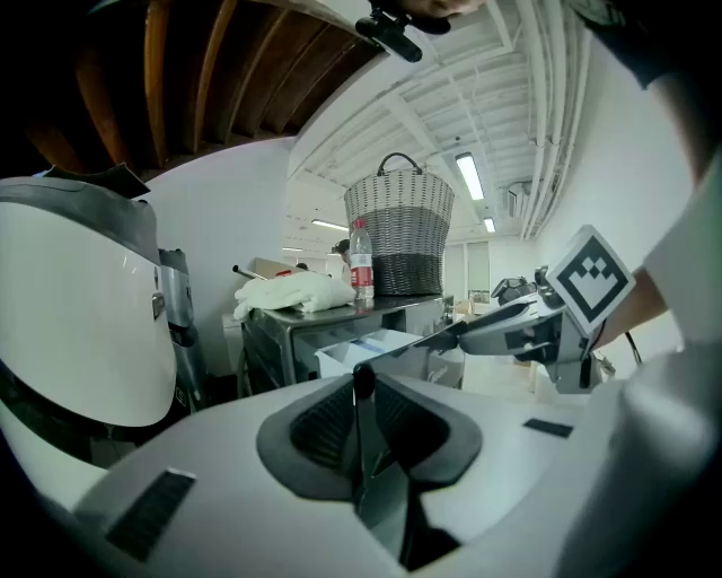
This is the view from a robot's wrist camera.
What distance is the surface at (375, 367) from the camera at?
I'd estimate 113 mm.
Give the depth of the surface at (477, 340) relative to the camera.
It's roughly 164 mm from the lens.
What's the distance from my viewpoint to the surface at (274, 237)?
I'd say 1534 mm.
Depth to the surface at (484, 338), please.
Around 156 mm.
